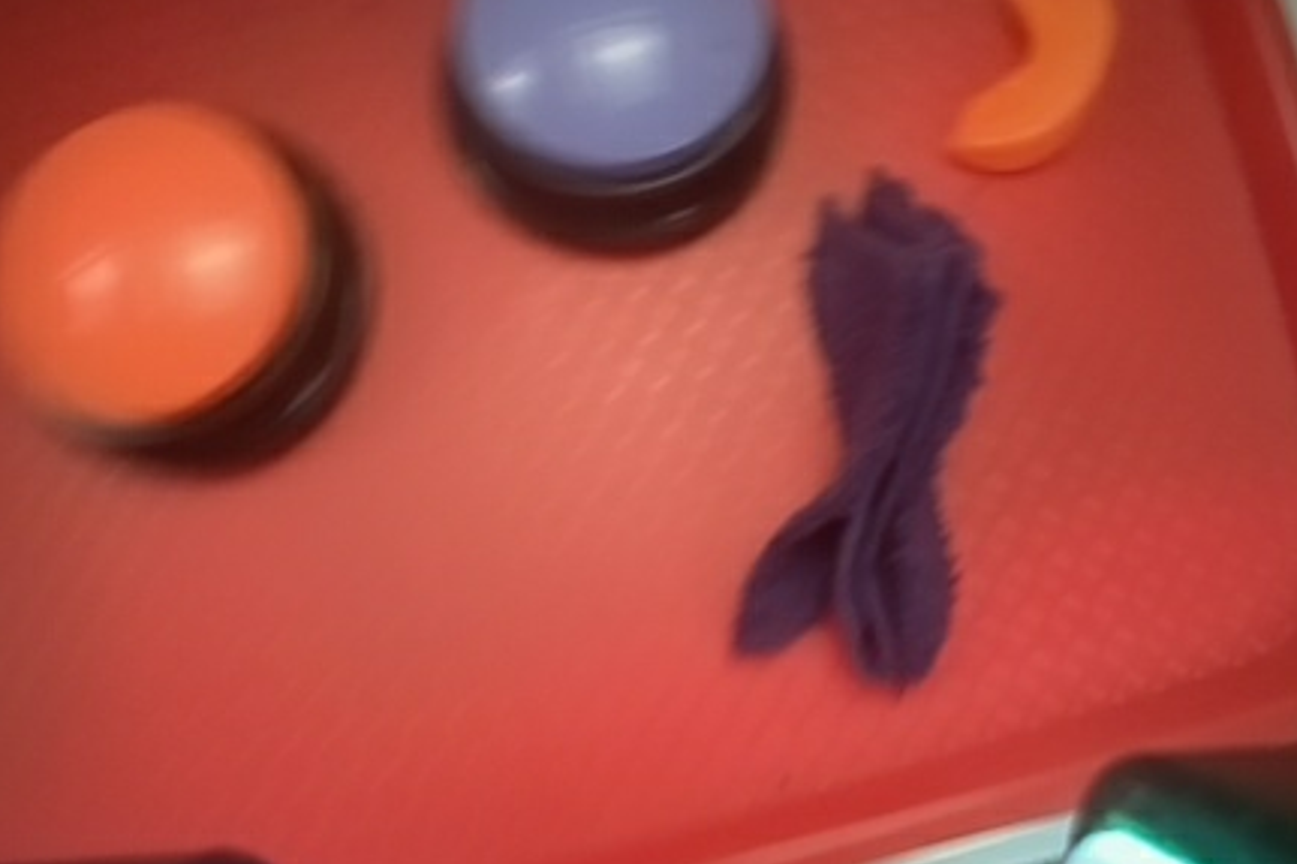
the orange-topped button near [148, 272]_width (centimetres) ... 7.8
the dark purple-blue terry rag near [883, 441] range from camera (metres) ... 0.245
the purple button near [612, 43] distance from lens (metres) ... 0.217
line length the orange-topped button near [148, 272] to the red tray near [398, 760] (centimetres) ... 12.7
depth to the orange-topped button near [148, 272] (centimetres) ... 21.5
